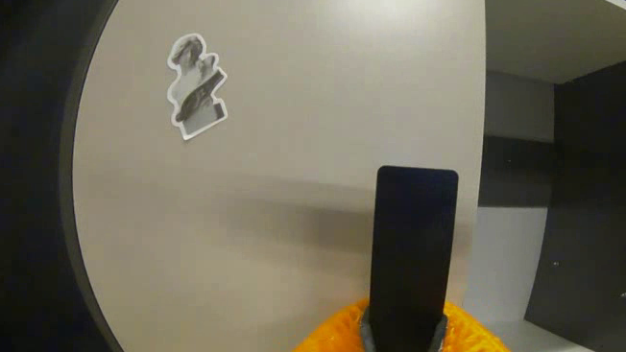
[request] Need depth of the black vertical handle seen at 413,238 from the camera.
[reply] 11 cm
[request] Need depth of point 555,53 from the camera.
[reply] 25 cm
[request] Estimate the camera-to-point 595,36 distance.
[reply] 18 cm
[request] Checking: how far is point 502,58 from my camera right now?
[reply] 31 cm
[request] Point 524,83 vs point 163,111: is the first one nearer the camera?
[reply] No
